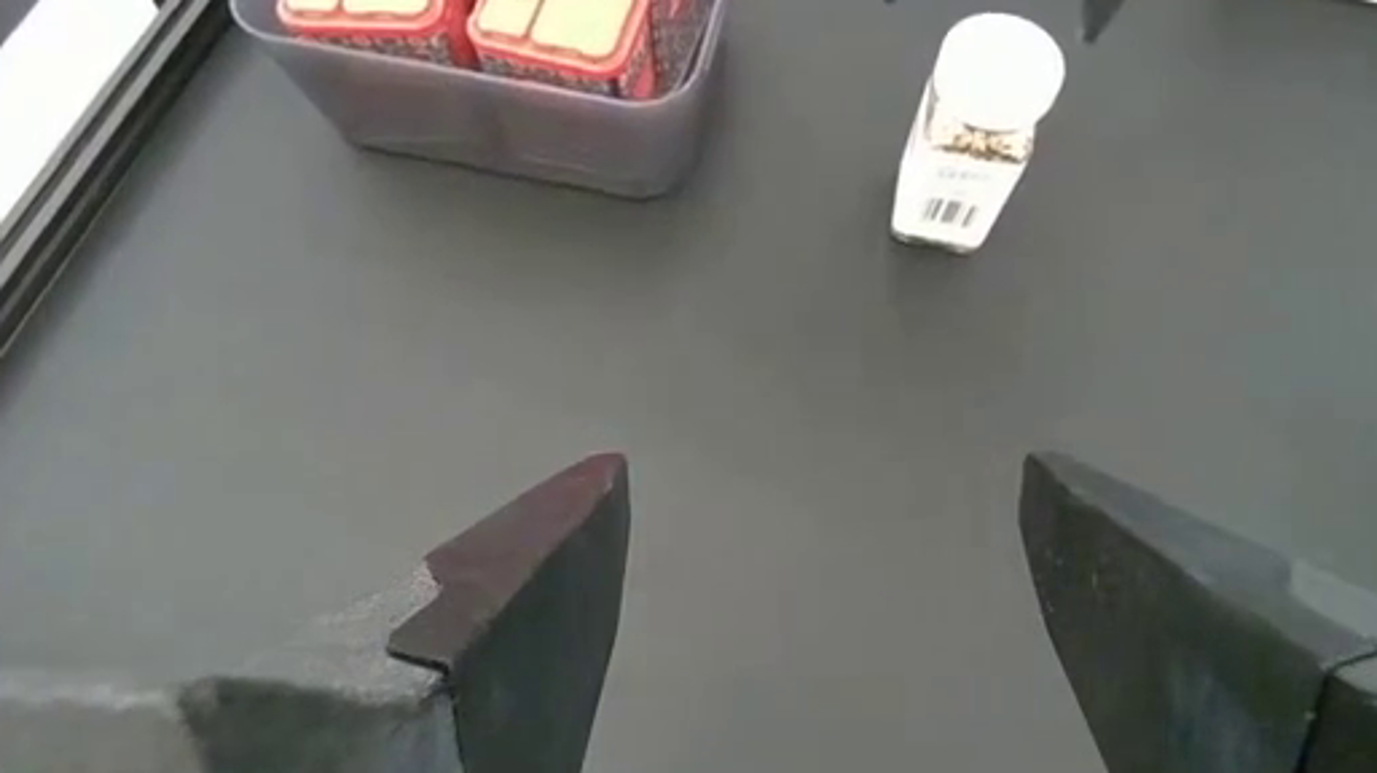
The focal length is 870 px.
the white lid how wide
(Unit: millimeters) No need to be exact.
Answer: 44
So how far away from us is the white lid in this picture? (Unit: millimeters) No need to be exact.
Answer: 313
